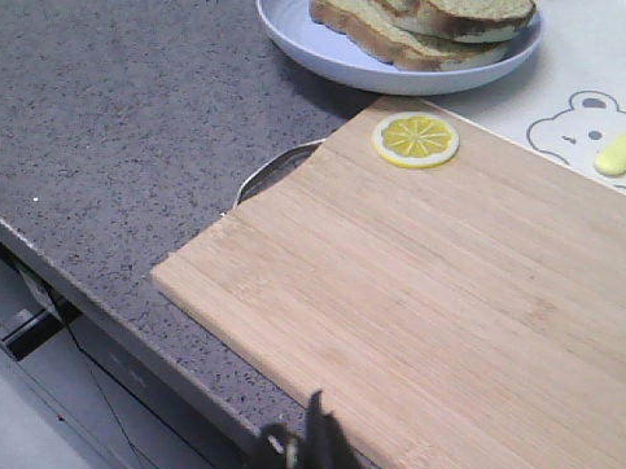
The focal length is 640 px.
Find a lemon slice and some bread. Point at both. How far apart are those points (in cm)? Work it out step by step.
Lemon slice: pixel (411, 139), depth: about 43.7 cm
Bread: pixel (459, 20), depth: about 44.7 cm
Offset in the image plane: about 9.1 cm
Depth offset = 44.7 - 43.7 = 1.0 cm
Total distance = sqrt(offset in the image plane^2 + depth offset^2) = sqrt(9.1^2 + 1.0^2) = 9.2 cm
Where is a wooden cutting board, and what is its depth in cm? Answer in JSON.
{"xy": [497, 318], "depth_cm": 34.7}
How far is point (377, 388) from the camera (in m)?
0.322
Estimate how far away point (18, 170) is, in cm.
45.9
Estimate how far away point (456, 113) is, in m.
0.480
